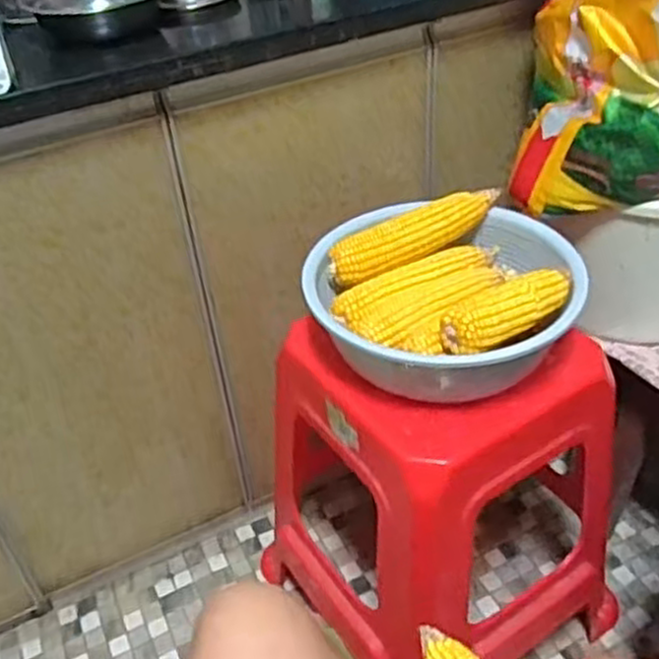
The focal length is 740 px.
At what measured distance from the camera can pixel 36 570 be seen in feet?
3.593

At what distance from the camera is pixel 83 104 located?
2.424 ft

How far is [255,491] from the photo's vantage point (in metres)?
1.179

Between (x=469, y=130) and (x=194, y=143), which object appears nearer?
(x=194, y=143)

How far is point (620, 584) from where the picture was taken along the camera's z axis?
44.57 inches

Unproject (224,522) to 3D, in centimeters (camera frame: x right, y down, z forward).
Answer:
(-17.7, 32.2, 124.5)

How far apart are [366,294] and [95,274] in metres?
0.322

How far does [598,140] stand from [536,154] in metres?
0.084

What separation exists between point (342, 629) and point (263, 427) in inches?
11.77

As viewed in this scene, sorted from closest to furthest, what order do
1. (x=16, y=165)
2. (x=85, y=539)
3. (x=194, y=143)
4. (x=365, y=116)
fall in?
1. (x=16, y=165)
2. (x=194, y=143)
3. (x=365, y=116)
4. (x=85, y=539)

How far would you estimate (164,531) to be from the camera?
119.3cm

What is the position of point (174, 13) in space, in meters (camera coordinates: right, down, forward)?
(-0.176, -0.360, 0.828)

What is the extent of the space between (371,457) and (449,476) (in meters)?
0.083

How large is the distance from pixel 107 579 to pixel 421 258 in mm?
736

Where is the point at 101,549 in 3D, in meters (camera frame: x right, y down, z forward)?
(-0.355, 0.342, 1.158)

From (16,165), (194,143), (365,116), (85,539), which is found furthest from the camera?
(85,539)

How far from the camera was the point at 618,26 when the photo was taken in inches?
31.14

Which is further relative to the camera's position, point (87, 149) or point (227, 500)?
point (227, 500)

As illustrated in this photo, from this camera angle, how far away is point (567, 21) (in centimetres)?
83.1

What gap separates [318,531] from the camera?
3.999 feet

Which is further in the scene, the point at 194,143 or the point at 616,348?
the point at 616,348

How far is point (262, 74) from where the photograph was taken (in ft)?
2.699

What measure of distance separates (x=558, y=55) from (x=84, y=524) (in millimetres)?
917
